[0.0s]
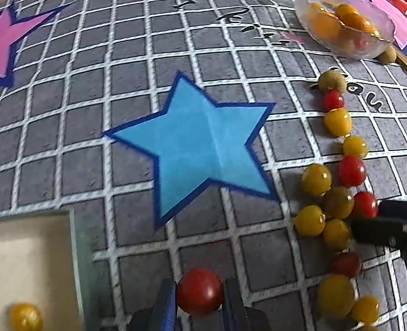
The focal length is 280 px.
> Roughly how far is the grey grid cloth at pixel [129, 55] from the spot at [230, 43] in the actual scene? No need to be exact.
9 cm
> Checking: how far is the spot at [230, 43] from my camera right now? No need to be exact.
25 cm
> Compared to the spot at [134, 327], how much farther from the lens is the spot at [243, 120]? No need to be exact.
13 cm
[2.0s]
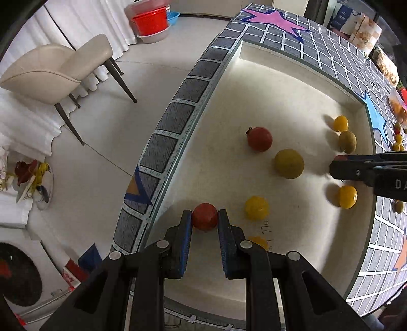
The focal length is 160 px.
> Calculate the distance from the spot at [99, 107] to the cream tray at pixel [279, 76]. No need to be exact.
112 cm
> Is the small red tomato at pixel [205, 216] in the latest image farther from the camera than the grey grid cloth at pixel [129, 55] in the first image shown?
nope
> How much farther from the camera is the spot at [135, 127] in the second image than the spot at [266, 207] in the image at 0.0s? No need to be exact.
59 cm
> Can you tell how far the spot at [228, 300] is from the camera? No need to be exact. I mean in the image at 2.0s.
11 cm
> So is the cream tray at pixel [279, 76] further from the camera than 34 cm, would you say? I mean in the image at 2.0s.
nope
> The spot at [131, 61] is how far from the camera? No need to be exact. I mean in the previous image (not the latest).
24 cm
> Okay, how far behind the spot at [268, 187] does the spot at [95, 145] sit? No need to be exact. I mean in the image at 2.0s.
64 cm
